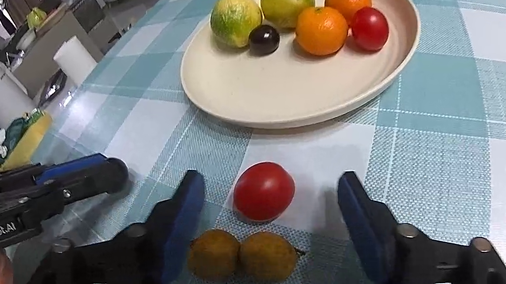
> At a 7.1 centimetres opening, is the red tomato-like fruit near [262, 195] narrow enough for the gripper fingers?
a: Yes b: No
a: Yes
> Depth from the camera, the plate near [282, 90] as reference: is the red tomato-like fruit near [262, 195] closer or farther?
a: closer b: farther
a: closer
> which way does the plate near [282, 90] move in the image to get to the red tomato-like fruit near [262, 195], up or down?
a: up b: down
b: down
